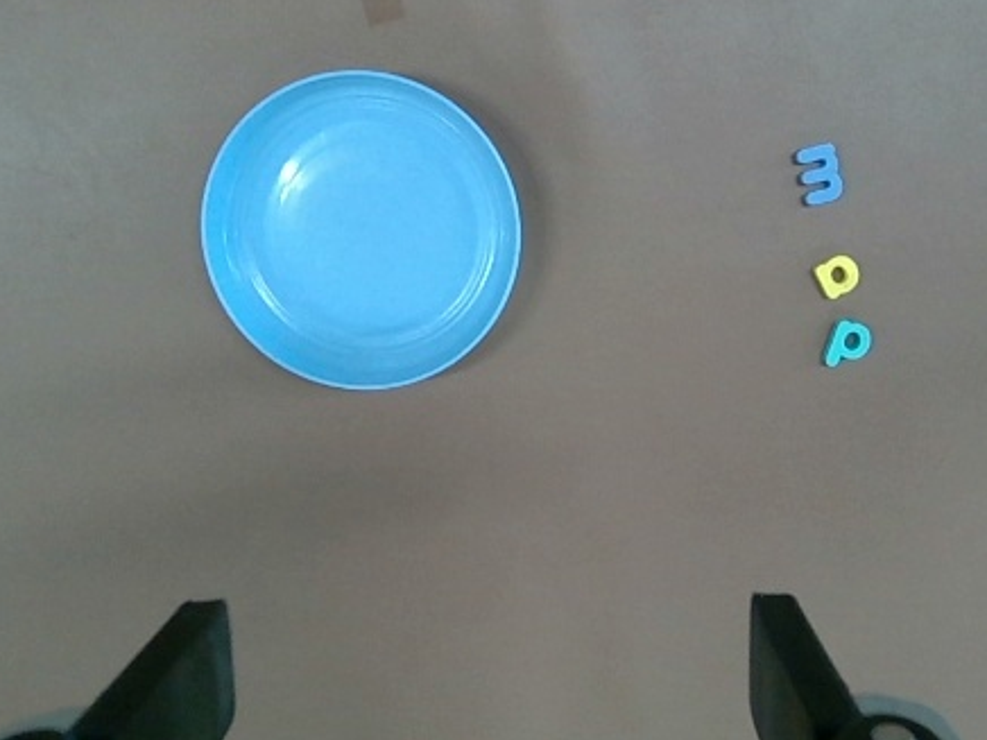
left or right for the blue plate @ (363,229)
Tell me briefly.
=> Left.
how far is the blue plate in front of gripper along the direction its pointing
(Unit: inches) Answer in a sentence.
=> It's 15.9 inches.
